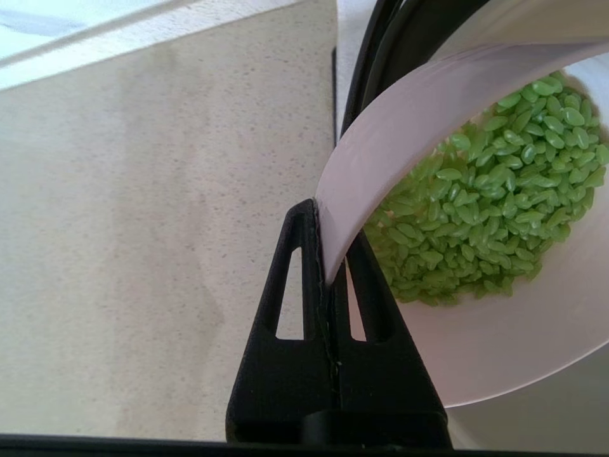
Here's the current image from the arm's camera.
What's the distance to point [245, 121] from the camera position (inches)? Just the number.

16

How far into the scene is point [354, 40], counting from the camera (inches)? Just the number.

14

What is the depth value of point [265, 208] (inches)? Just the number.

16

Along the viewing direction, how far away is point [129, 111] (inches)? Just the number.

18

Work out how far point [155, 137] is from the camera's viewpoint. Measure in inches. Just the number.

18

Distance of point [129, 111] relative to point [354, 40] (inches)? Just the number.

11

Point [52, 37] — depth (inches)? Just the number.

17

